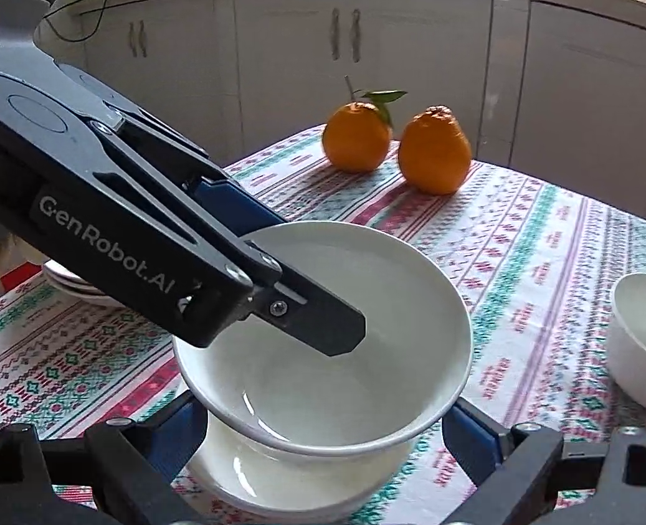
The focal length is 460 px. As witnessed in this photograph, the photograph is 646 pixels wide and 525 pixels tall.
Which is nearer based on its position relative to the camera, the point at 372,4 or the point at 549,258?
the point at 549,258

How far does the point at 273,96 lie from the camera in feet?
4.391

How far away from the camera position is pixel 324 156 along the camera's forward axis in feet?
1.912

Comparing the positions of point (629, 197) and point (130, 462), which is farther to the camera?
point (629, 197)

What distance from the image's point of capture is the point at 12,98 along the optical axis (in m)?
0.085

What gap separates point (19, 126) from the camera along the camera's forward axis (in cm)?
7.6

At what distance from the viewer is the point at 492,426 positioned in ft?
0.348

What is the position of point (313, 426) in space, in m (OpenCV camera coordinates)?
(-0.003, 0.059, 0.161)

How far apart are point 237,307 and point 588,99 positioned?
1.081m

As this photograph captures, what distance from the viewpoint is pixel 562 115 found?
3.094ft

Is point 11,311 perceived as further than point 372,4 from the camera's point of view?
No

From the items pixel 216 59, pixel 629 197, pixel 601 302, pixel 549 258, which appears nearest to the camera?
pixel 601 302

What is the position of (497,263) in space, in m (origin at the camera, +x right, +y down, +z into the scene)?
(0.154, 0.000, 0.390)

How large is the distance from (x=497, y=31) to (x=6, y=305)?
106.5cm

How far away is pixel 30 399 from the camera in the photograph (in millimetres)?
254

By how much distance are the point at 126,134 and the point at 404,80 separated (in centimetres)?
108.2

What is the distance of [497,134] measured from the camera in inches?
41.59

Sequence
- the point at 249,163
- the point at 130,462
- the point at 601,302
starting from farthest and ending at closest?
the point at 249,163, the point at 601,302, the point at 130,462

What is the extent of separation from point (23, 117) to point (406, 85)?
1.155 meters

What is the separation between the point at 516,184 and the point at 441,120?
0.147m

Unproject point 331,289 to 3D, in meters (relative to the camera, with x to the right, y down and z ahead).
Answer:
(0.003, 0.011, 0.186)

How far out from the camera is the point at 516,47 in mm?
921

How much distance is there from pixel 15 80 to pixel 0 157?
0.037 m
